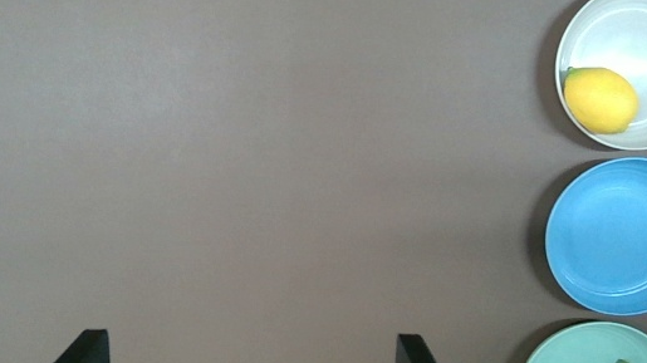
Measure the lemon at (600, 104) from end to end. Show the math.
Physical size ≈ 7.5 cm
Edge pixels: (600, 68), (600, 133)
Apparent size = 133 - 68 = 65 px
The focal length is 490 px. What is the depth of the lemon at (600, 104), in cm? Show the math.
Distance = focal length · physical size / apparent size = 490 · 7.5 / 65 = 56.5 cm
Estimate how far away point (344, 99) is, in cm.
60.7
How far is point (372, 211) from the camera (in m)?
0.620
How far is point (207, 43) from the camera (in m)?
0.606
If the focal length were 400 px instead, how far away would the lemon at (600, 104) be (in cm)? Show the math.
Distance = focal length · physical size / apparent size = 400 · 7.5 / 65 = 46.2 cm
